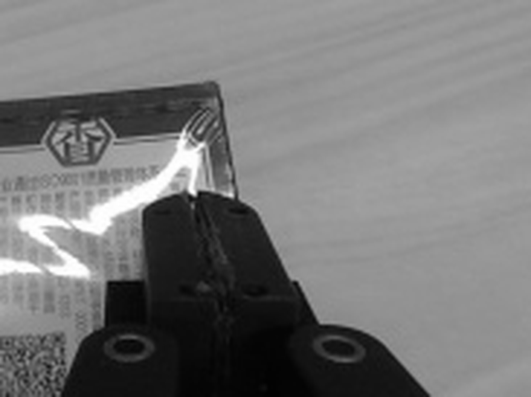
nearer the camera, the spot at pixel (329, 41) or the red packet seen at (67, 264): The red packet seen at (67, 264)
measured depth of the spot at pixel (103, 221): 10.3 cm
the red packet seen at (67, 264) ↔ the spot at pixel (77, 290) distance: 0.7 cm
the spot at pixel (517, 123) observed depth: 16.7 cm
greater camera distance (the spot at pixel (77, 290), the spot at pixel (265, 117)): The spot at pixel (265, 117)
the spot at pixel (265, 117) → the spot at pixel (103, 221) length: 6.5 cm
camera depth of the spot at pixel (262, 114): 15.8 cm
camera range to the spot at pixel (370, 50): 17.1 cm
